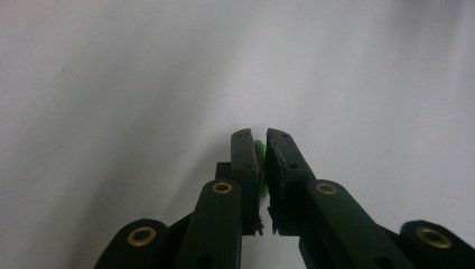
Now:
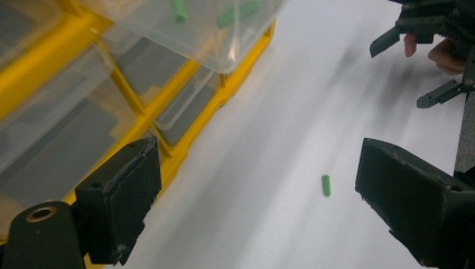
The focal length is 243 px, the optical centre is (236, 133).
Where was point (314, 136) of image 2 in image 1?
[256, 58]
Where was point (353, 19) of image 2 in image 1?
out of view
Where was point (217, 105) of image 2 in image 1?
out of view
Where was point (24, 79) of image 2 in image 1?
out of view
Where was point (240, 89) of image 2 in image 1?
out of view
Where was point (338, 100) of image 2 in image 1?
out of view
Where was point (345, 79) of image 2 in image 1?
out of view
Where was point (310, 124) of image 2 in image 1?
[247, 30]
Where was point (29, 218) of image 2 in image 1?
on the gripper
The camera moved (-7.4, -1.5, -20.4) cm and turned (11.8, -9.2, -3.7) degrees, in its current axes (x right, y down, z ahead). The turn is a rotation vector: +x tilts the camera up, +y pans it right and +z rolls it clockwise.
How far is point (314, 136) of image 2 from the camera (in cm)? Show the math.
Match in image 1: (256, 58)
Lens distortion: small
Corrected for the turn = (256, 58) rotated by (-11.8, 9.2, 3.7) degrees = (298, 112)
Disparity in y = 112 - 136 = -24 px
Pixels from centre = 112 - 133 = -21 px
Depth = (focal length * move down - pixels from centre * move ahead) / disparity = (243 * (-1.5) - (-21) * (-20.4)) / (-24) = (-364.5 - 428.4) / (-24) = -792.9 / (-24) = 33.0 cm
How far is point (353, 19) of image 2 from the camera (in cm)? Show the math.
Match in image 1: out of view, so can't triangulate
Estimated depth ≈ 44.5 cm
